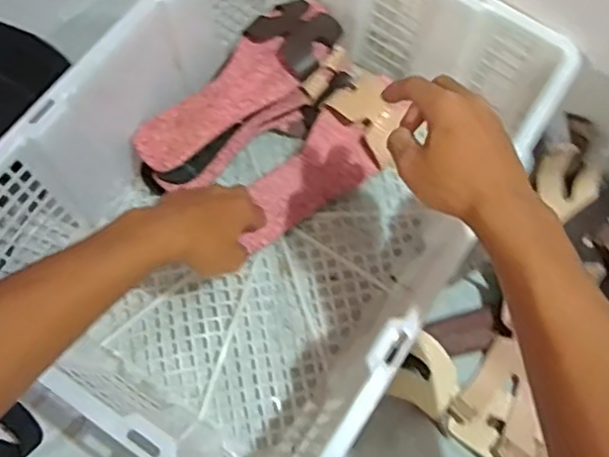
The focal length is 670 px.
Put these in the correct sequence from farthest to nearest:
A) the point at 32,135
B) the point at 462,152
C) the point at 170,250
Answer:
the point at 32,135 → the point at 170,250 → the point at 462,152

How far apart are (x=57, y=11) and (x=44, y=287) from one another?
45.2 cm

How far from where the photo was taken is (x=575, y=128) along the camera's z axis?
65.1 centimetres

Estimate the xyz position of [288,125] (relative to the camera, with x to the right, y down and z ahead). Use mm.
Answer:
(-17, -111, 707)

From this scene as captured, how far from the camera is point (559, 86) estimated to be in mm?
562

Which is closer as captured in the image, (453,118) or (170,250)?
(453,118)

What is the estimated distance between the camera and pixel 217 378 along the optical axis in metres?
0.630

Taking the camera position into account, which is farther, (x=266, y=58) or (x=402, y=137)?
(x=266, y=58)

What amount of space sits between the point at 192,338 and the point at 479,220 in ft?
1.099

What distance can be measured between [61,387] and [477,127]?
33.4cm

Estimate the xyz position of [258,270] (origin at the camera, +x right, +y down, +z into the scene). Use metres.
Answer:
(-0.045, 0.041, 0.665)

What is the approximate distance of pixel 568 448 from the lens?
34.1 centimetres

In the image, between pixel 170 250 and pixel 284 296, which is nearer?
pixel 170 250

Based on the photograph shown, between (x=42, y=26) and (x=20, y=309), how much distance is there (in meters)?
0.459

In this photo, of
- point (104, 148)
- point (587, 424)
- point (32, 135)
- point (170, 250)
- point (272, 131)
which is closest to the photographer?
point (587, 424)

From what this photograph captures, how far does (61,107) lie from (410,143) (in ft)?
0.963

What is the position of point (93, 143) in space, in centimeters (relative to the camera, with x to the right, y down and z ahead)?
(-19.2, -7.8, 61.2)

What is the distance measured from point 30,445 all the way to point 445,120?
44.6 cm

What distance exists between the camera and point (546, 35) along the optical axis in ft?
1.882

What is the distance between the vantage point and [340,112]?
68.3 cm

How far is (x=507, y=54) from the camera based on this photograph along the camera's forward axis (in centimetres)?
63.0

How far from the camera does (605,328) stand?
352 millimetres

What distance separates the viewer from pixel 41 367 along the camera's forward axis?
1.392ft
